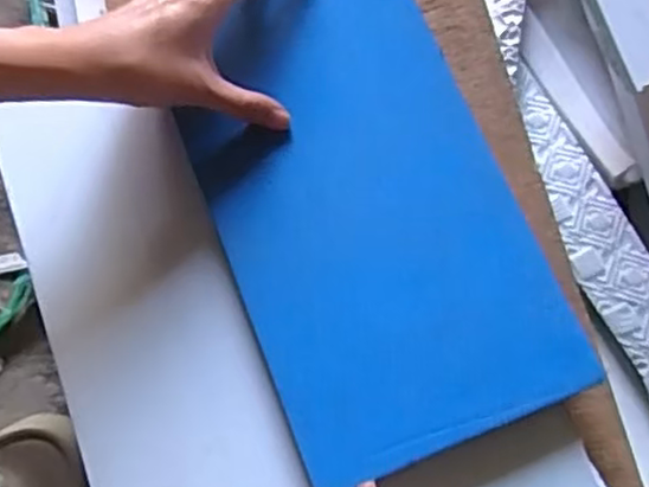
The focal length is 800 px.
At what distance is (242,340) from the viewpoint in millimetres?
423

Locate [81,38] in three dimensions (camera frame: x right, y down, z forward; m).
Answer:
(-0.117, -0.099, 0.388)

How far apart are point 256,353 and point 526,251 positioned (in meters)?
0.150

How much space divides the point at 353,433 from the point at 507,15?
11.52 inches

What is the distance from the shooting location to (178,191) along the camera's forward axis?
0.433 metres

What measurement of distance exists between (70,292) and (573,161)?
0.309m

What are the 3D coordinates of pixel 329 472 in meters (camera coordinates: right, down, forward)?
(0.003, 0.110, 0.392)

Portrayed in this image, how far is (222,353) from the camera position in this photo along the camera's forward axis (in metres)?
0.420

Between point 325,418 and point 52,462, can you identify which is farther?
point 52,462

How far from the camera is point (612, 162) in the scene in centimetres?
48.7

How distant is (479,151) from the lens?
42.5 cm

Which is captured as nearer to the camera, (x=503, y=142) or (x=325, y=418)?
(x=325, y=418)

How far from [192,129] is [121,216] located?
60 millimetres

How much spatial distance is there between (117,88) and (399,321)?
0.603 ft

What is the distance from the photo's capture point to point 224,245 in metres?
0.430

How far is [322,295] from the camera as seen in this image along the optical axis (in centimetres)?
42.1

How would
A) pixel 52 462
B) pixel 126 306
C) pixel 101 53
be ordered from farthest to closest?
pixel 52 462
pixel 126 306
pixel 101 53

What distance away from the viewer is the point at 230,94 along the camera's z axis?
41.9 cm

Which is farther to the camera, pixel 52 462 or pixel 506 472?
pixel 52 462

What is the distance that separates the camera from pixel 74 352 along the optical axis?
42.0cm

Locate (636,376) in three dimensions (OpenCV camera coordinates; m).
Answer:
(0.184, 0.078, 0.470)

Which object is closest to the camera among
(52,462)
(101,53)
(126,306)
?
(101,53)

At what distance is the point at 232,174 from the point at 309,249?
0.058 metres
